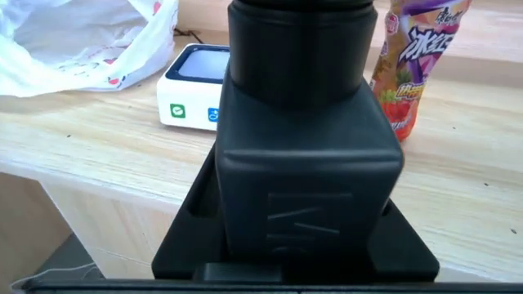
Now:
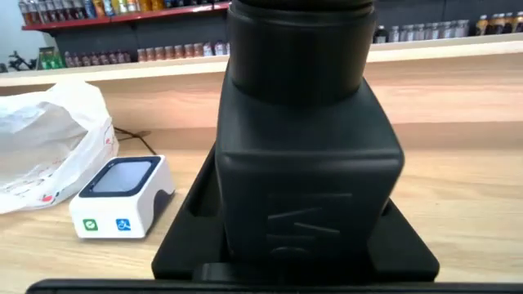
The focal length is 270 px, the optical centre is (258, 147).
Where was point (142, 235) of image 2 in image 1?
hidden
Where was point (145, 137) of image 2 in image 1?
[198, 35]
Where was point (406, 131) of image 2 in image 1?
[491, 66]
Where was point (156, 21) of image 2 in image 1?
out of view
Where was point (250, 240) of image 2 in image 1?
on the gripper
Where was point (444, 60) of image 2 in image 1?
out of view
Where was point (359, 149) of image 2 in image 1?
on the gripper
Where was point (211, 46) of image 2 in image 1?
out of view
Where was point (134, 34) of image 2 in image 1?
out of view
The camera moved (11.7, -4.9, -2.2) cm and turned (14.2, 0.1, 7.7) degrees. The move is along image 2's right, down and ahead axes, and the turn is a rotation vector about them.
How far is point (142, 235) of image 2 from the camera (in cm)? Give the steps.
Same point in image 1: hidden, so can't triangulate
Depth by eye ≈ 33.0 cm
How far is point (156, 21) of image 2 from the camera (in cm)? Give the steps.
Same point in image 1: out of view, so can't triangulate
Depth by eye ≈ 200.1 cm
